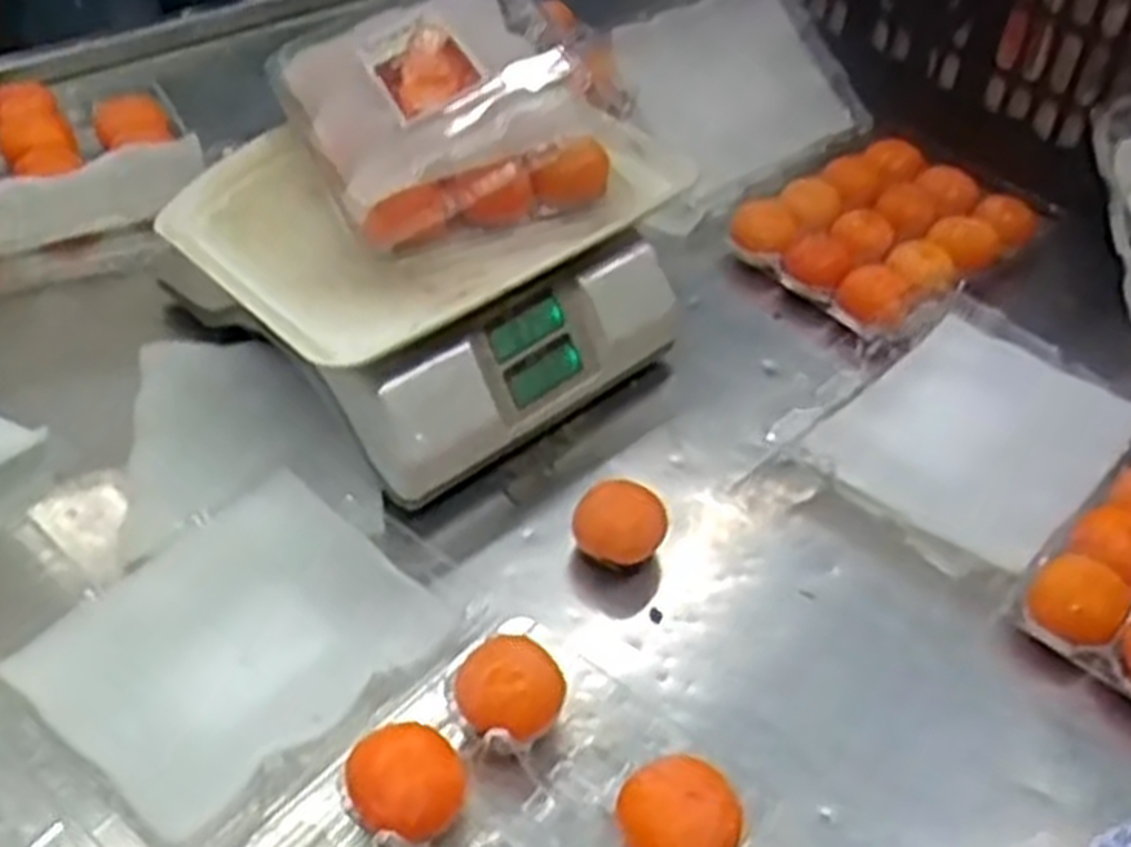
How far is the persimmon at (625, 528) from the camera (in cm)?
68.6
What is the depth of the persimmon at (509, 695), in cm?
59.6
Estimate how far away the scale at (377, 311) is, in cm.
78.8
